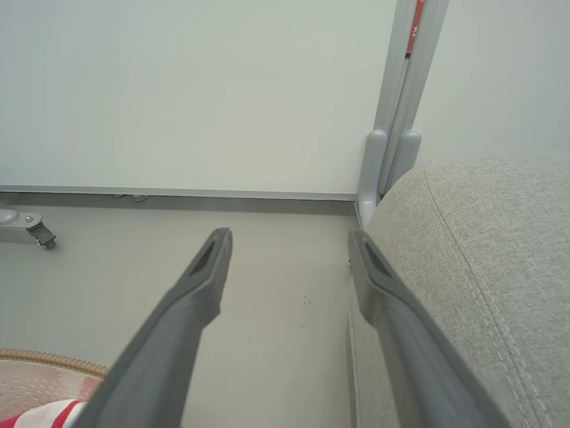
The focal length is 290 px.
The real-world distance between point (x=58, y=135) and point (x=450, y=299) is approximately seventy-seven centimetres.
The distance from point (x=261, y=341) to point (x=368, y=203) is thirty-six centimetres.
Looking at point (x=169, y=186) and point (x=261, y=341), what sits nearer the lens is point (x=261, y=341).
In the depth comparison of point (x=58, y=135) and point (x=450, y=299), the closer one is point (x=450, y=299).
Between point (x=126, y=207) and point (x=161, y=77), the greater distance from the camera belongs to point (x=126, y=207).
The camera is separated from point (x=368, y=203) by sixty-five centimetres.
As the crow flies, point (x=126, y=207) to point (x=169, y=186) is seventeen centimetres.
